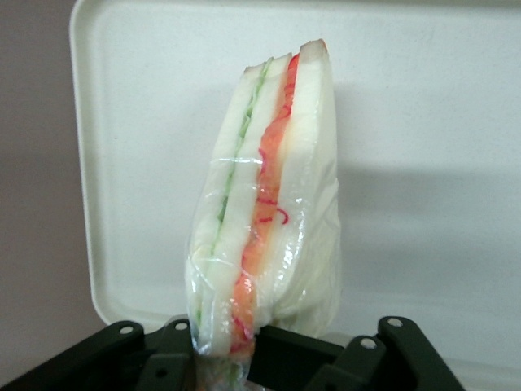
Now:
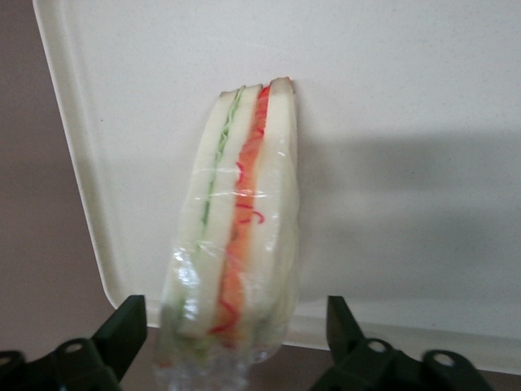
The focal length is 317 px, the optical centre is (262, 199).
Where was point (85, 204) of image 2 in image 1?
[87, 215]
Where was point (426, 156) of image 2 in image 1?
[404, 201]
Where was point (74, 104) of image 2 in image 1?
[90, 120]
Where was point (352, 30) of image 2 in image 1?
[354, 93]
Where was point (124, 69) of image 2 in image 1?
[146, 95]
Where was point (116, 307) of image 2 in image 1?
[102, 316]
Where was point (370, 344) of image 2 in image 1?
on the gripper
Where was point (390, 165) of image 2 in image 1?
[374, 205]
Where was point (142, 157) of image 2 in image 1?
[151, 176]
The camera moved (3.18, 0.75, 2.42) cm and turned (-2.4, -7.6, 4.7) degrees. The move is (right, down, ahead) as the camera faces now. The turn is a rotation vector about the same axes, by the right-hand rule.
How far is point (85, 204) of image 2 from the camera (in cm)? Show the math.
In image 1: (87, 215)
Lens distortion: small
Without the rotation = (87, 215) rotated by (2.4, 7.6, -4.7) degrees = (140, 213)
Shift in x = 140 - 85 = 55 px
Pixels from centre = 140 - 262 = -122 px
Depth = (focal length × move right - pixels from centre × move ahead) / shift = (317 × 3.18 - (-122) × 2.42) / 55 = (1008.06 - (-295.24)) / 55 = 1303.3 / 55 = 23.7 cm
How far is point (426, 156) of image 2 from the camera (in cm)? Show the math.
In image 1: (404, 201)
Lens distortion: small
Without the rotation = (404, 201) rotated by (2.4, 7.6, -4.7) degrees = (457, 173)
Shift in x = 457 - 426 = 31 px
Pixels from centre = 457 - 262 = 195 px
Depth = (focal length × move right - pixels from centre × move ahead) / shift = (317 × 3.18 - 195 × 2.42) / 31 = (1008.06 - 471.9) / 31 = 536.16 / 31 = 17.3 cm
